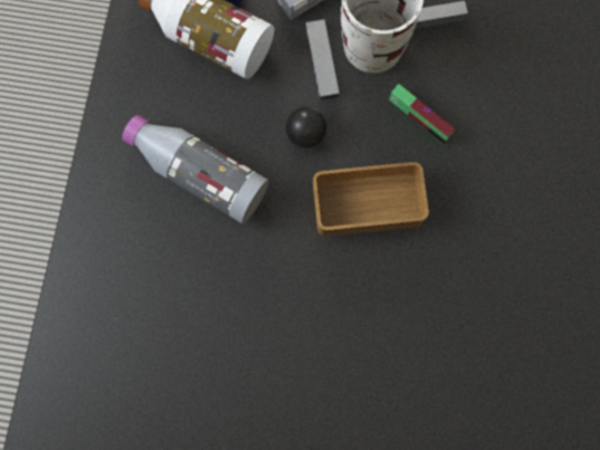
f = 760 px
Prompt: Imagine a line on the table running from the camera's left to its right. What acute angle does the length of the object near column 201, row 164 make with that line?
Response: 31 degrees

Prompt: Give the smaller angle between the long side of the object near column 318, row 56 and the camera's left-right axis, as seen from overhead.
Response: 80 degrees

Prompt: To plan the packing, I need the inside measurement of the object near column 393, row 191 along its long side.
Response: 4.1 inches

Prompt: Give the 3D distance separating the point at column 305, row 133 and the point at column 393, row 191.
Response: 4.4 inches

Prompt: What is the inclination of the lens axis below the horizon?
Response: 80 degrees

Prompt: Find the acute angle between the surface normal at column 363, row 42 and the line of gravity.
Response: 88 degrees

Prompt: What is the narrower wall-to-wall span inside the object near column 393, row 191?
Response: 2.1 inches

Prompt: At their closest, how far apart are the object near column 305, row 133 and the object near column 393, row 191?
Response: 1.2 inches

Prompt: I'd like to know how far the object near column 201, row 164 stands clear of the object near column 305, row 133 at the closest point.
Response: 1.9 inches

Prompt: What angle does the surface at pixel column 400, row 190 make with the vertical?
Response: 90 degrees

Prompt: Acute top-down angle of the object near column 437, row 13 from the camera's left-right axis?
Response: 10 degrees

